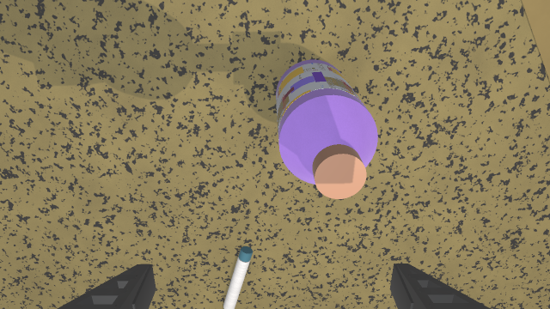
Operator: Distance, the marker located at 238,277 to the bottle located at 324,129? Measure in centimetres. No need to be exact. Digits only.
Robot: 27
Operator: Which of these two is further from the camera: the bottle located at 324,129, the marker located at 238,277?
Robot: marker
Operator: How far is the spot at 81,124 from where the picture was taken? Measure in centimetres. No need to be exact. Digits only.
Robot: 37
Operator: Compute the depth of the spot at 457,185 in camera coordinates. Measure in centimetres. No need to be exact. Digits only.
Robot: 41
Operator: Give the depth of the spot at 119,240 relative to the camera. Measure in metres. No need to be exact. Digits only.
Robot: 0.43
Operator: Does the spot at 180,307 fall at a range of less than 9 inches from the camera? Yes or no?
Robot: no
